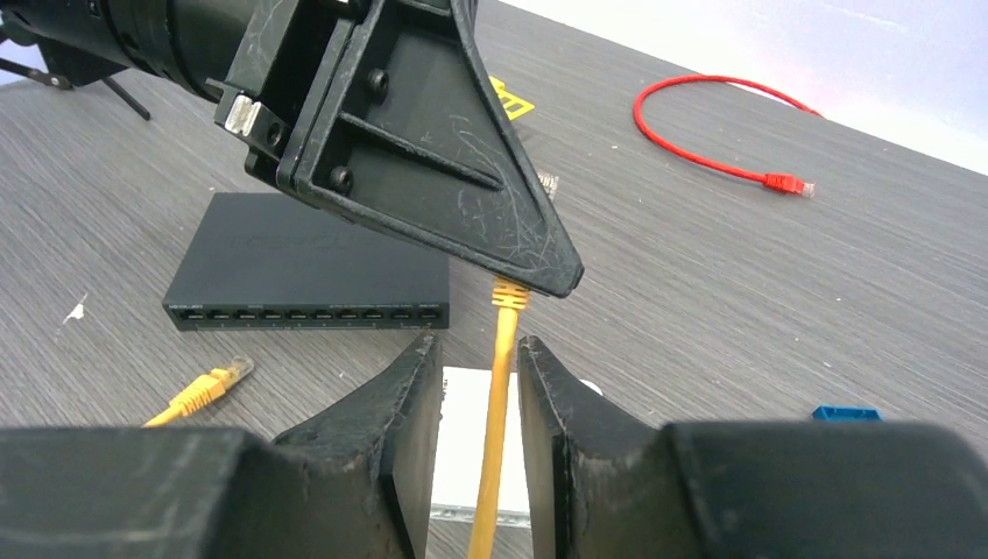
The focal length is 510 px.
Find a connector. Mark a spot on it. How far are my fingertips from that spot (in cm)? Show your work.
Where the fingertips would meet: at (477, 346), depth ≈ 14.9 cm
Connector: at (783, 183), depth ≈ 41.7 cm
Ahead = object depth - fingertip depth = 41.7 - 14.9 = 26.8 cm
Right of the fingertips ≈ 24.9 cm
Down from the fingertips ≈ -10.3 cm
Total distance = sqrt(ahead^2 + right^2 + down^2) = sqrt(26.8^2 + 24.9^2 + (-10.3)^2) = 38.0 cm
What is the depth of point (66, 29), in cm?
15.9
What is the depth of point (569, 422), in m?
0.082
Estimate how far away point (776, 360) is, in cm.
30.5
